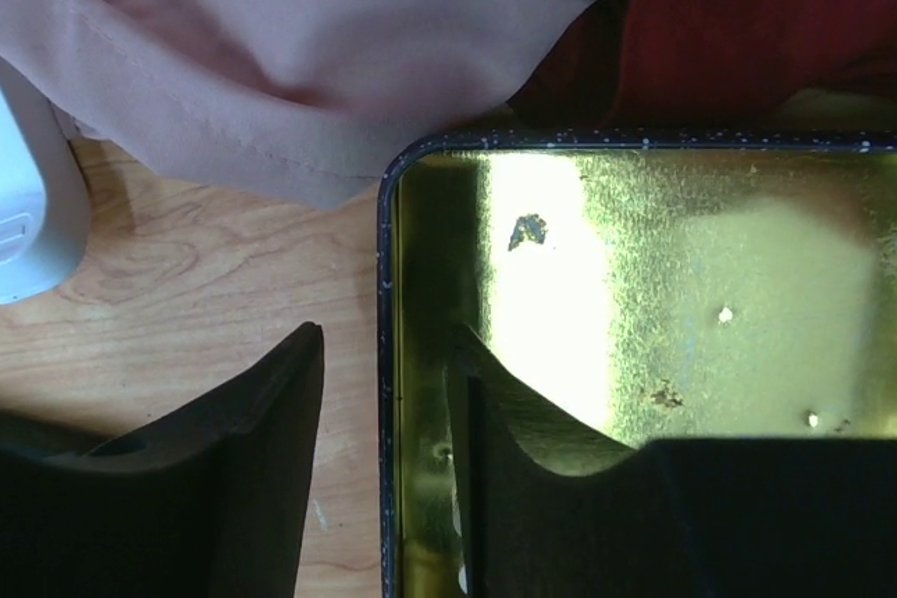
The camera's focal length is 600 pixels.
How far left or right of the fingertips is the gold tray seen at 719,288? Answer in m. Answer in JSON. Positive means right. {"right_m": 0.093}
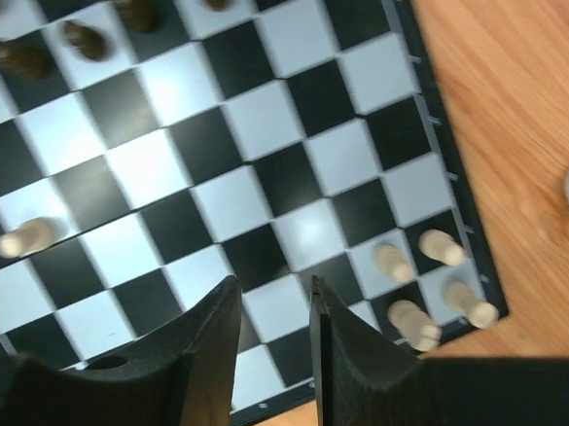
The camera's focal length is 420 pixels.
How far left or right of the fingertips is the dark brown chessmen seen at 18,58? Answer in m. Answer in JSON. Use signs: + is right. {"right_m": -0.112}
